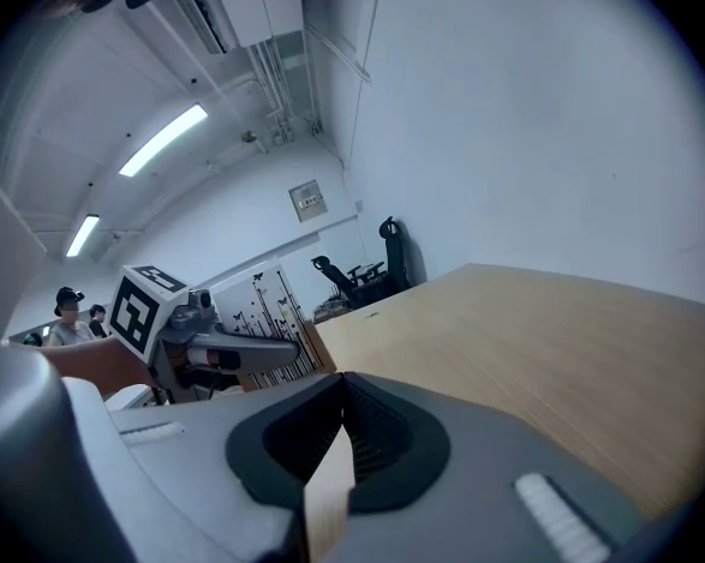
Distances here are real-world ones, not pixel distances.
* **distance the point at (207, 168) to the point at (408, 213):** 9.7 ft.
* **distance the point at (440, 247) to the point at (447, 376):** 3.1 ft.
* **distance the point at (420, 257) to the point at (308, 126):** 8.5 ft.
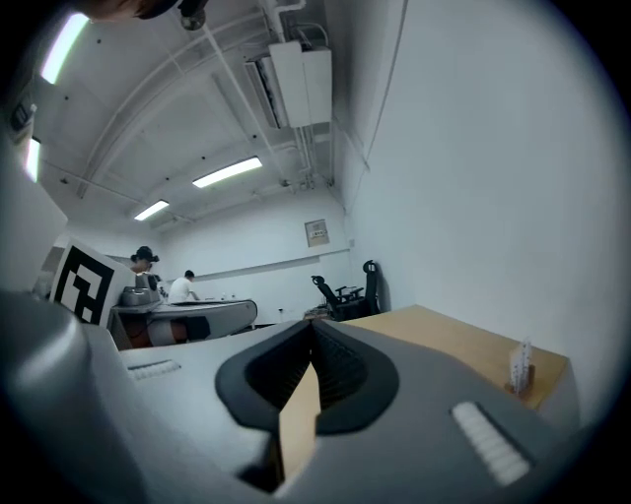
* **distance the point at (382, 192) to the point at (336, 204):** 6.4 ft.
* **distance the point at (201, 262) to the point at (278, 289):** 7.3 ft.
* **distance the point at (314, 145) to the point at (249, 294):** 10.8 ft.
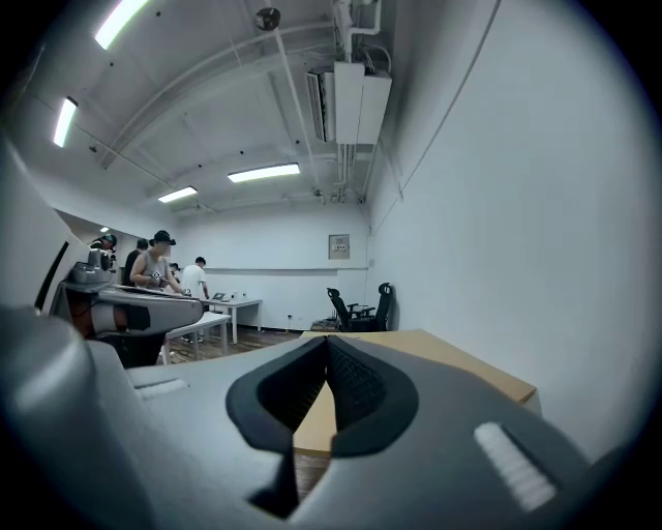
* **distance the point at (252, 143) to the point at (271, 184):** 3.5 ft.
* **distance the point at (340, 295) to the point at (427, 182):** 8.4 ft.
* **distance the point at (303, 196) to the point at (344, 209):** 3.2 ft.
